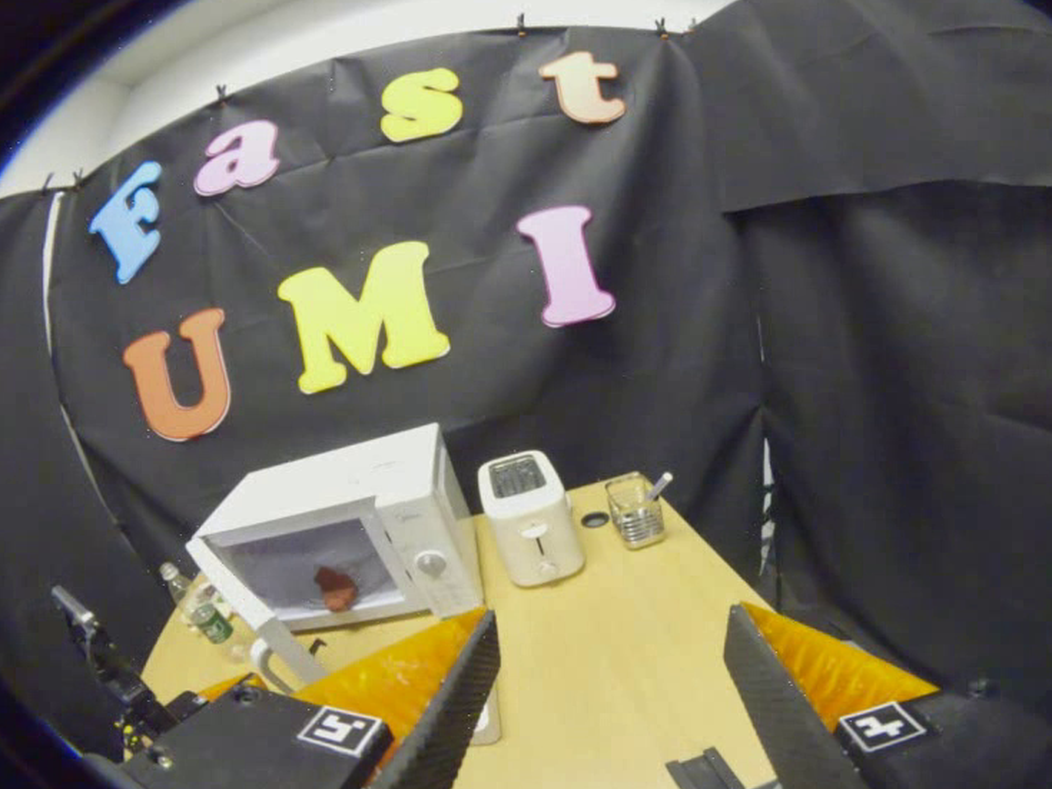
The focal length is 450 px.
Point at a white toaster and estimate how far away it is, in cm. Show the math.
Position in the image: (521, 489)
Edges: (492, 530), (569, 506)
Apparent span = sqrt((569 - 492)**2 + (530 - 506)**2) = 81 px
Actual span ~ 12.2 cm
Depth = focal length * actual span / apparent span = 450 * 12.2 / 81 = 67.8 cm
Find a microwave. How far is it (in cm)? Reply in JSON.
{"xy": [355, 510], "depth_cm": 55.4}
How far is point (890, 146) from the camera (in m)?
0.450
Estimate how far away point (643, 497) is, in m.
0.763
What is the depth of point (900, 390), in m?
0.663
